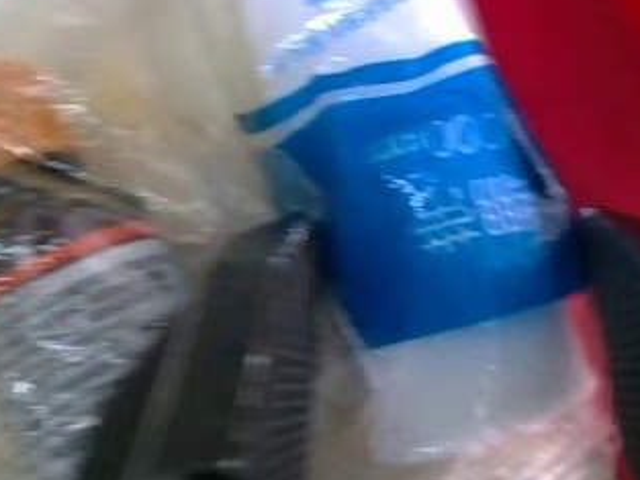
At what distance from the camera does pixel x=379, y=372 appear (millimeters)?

93 millimeters

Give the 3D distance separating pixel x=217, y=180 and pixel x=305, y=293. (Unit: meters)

0.037 meters

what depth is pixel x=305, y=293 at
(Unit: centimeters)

8.6 centimeters

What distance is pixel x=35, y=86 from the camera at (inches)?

4.5 inches

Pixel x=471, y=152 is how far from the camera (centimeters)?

9.2 centimeters

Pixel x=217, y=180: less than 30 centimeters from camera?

Yes

